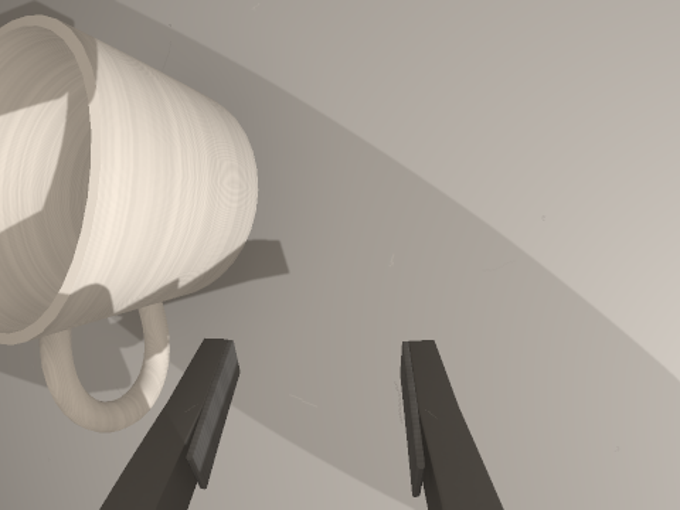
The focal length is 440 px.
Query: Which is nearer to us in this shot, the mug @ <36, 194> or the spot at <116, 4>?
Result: the mug @ <36, 194>
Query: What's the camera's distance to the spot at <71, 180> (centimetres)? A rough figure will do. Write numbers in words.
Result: sixteen centimetres
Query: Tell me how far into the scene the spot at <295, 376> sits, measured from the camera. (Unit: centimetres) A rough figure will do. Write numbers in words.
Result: seventeen centimetres
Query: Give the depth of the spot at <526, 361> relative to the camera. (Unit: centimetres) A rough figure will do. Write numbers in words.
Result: fifteen centimetres
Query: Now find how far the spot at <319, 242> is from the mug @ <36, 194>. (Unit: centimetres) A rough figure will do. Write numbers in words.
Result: twelve centimetres
